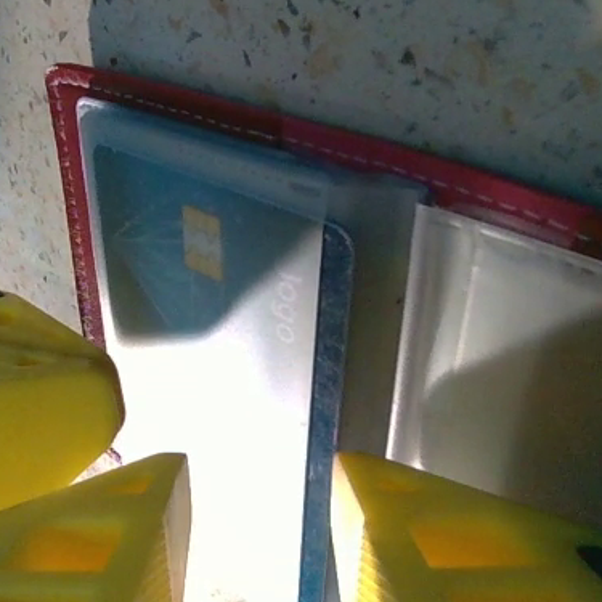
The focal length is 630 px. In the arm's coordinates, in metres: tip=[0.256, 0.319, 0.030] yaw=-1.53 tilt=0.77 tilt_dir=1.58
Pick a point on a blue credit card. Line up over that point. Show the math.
Blue credit card: at (203, 294)
Where the gripper would land: (300, 452)
Offset right in the picture ≈ -0.019 m
Offset up in the picture ≈ 0.021 m
Picture right, in the arm's axes = (cos(yaw), sin(yaw)) = (cos(-1.53), sin(-1.53)) = (0.041, -0.999)
Picture up, in the arm's axes = (-sin(yaw), cos(yaw)) = (0.999, 0.041)
Move = offset right × picture right + offset up × picture up = -0.019 × (0.041, -0.999) + 0.021 × (0.999, 0.041) = (0.020, 0.020) m
Goal = tip + move = (0.256, 0.319) + (0.020, 0.020) = (0.276, 0.339) m
Length of the move = √(0.020² + 0.020²) = 0.028 m
Lined up already (within 0.02 m)? 0.028 ≥ 0.02, so no
